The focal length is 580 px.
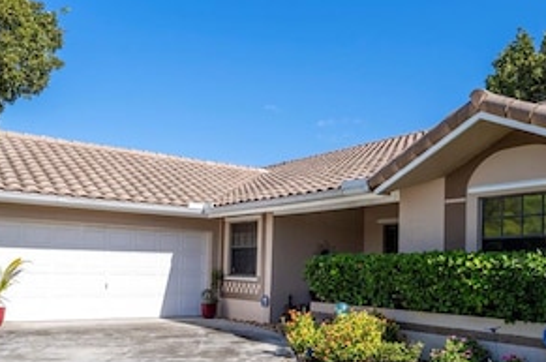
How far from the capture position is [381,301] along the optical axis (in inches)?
417

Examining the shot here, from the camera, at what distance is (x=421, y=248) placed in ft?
36.0

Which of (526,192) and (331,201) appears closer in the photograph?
(526,192)

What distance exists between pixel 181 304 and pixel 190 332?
12.4ft

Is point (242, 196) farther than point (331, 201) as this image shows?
Yes

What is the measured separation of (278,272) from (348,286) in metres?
4.01

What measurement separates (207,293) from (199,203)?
2.69m

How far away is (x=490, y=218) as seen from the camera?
992 cm

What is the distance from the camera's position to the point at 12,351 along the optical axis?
1080cm

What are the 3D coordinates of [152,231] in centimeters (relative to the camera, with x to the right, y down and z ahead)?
(-336, 152, 1695)

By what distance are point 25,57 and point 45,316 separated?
9781 mm

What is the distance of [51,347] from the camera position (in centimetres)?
1122

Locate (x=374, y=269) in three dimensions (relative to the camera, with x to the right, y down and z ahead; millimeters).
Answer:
(1949, 1700, 10780)

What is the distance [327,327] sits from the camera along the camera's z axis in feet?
31.4

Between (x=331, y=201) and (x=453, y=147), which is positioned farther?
(x=331, y=201)

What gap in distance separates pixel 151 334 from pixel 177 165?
28.7 feet

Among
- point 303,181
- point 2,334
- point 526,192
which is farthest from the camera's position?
point 303,181

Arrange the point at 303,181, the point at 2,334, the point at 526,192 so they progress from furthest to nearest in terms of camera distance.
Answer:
1. the point at 303,181
2. the point at 2,334
3. the point at 526,192

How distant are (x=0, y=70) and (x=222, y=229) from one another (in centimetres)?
962

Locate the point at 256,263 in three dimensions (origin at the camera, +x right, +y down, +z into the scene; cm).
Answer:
(-42, 231, 1589)

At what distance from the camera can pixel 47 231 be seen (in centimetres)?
1560

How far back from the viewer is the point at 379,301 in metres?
10.6

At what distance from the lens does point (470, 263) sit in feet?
28.5
